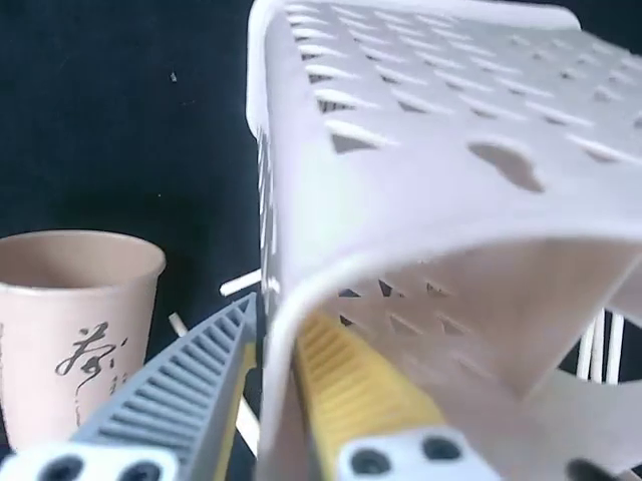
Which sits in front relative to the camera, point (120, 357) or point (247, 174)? Point (120, 357).
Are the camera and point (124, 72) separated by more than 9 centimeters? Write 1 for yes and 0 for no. 1
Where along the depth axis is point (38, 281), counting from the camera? 18.7 centimeters.
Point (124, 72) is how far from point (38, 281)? 10.2 centimeters.
